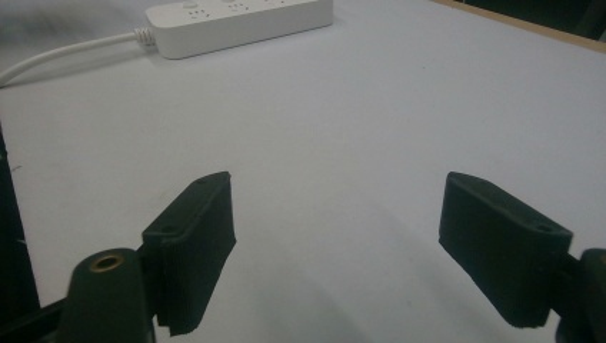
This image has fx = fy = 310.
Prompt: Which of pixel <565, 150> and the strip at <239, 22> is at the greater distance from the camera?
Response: strip at <239, 22>

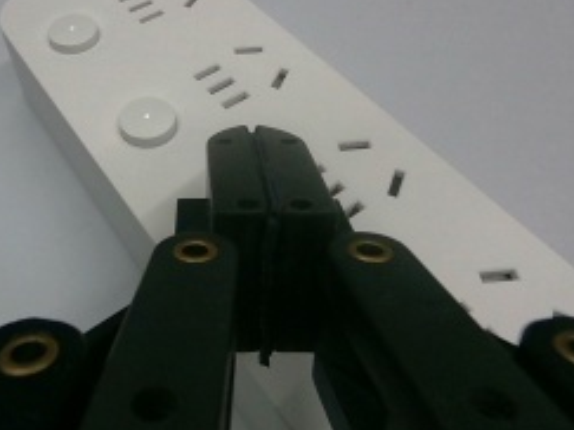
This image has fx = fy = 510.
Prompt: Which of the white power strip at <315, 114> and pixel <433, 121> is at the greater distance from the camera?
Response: pixel <433, 121>

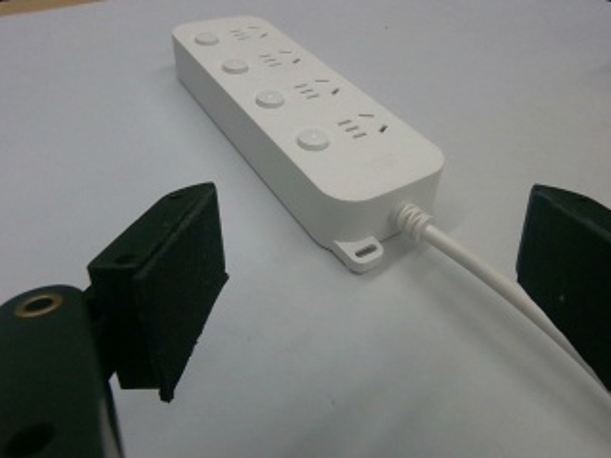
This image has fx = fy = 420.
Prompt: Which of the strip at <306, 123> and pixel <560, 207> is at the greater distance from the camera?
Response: strip at <306, 123>

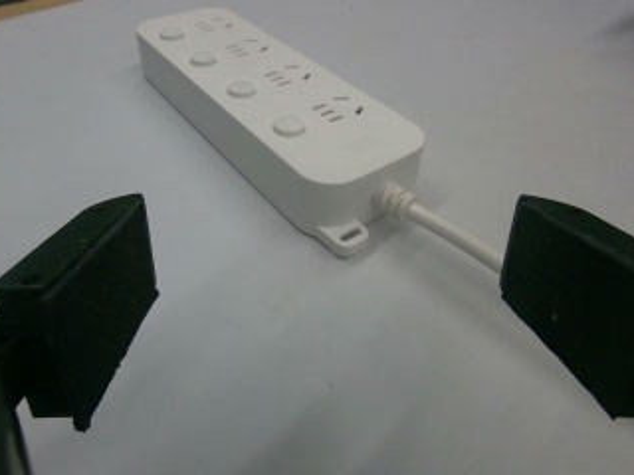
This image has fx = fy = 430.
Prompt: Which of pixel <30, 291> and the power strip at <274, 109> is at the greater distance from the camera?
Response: power strip at <274, 109>

